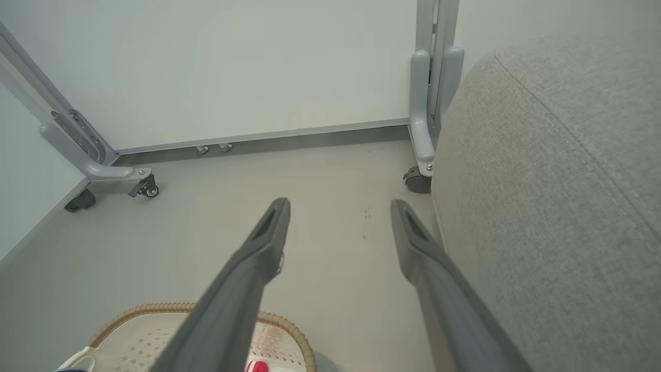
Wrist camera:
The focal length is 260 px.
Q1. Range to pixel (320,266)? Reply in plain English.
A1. 481 millimeters, roughly.

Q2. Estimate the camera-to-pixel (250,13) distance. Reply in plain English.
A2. 509 millimeters from the camera.

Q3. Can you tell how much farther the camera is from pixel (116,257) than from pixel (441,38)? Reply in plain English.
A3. by 85 millimeters

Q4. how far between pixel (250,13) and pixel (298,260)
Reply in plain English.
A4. I'd say 511 millimeters.

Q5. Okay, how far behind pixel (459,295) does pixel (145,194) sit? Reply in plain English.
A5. Pixel (145,194) is 640 millimeters farther back.

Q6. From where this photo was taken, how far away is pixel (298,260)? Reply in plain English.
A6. About 500 millimeters.

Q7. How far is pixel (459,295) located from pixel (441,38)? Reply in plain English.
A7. Estimated: 586 millimeters.

